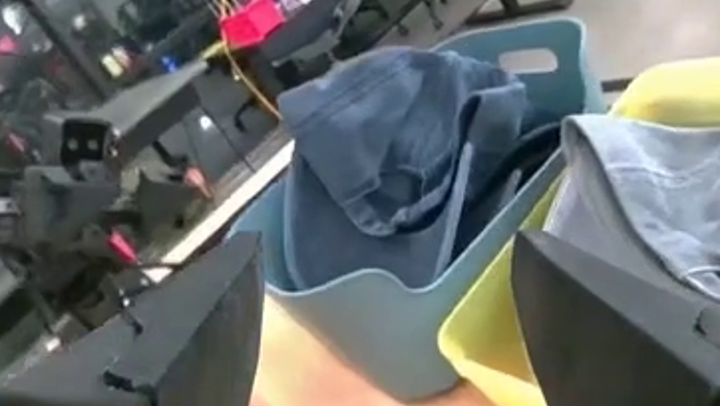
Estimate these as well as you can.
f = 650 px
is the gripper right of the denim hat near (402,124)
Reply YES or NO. NO
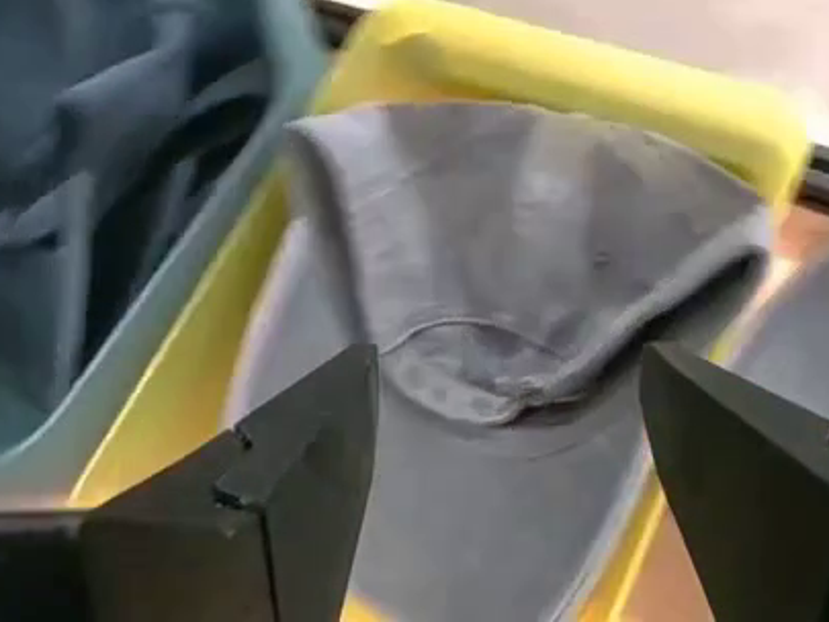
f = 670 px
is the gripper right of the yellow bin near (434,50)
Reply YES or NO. YES
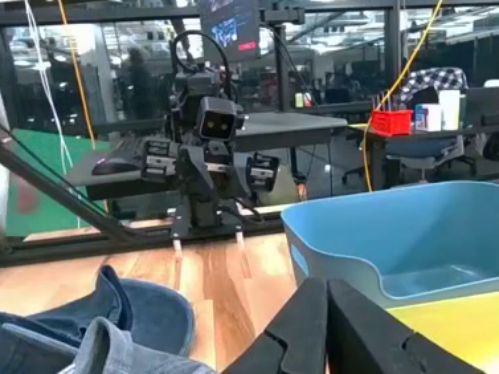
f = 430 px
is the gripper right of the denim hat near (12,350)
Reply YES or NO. YES
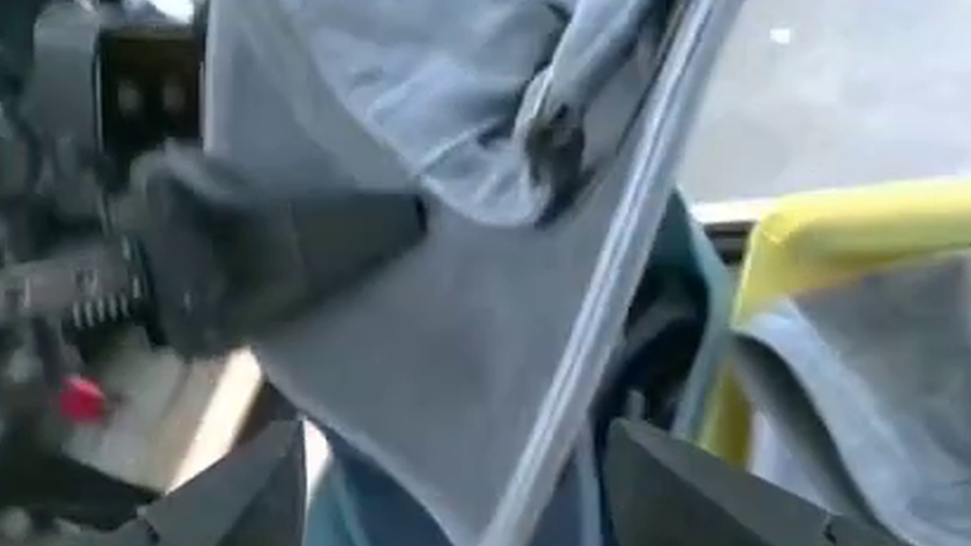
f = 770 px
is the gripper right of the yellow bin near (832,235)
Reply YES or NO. NO
